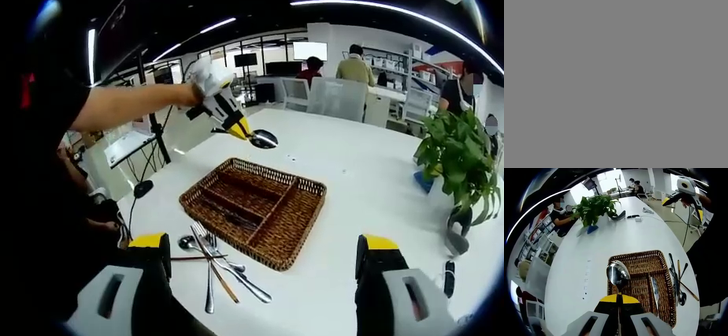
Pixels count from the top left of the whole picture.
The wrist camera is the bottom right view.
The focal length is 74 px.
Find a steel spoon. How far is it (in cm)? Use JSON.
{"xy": [618, 273], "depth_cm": 13.6}
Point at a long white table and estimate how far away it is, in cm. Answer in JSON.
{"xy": [609, 241], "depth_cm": 48.9}
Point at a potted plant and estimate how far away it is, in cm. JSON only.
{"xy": [596, 206], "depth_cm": 39.5}
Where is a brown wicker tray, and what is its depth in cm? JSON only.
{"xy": [644, 256], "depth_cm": 35.2}
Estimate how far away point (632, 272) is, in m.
0.331
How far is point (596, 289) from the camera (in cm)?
33.2
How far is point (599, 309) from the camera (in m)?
0.064
